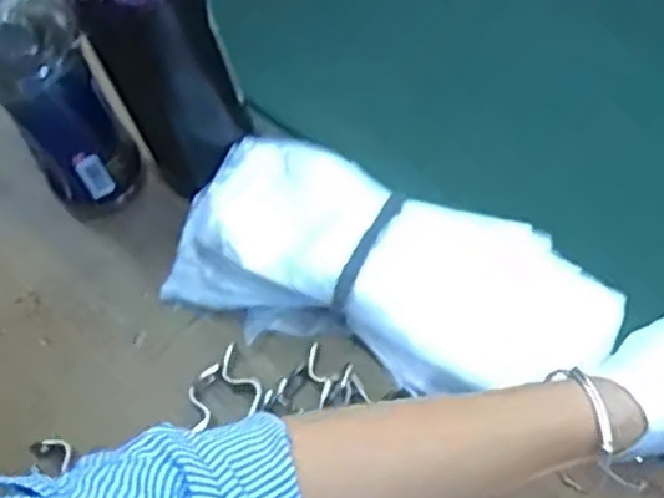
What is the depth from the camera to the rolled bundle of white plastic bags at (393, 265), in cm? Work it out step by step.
Opposite edges: (191, 204), (607, 356)
True size across the line of sight ≈ 29.6 cm
Size in pixels = √((607 − 191)² + (356 − 204)²) = 443 px
Focal length ≈ 840 px
Depth = focal length × true size ÷ size in pixels = 840 × 29.6 ÷ 443 = 56.1 cm
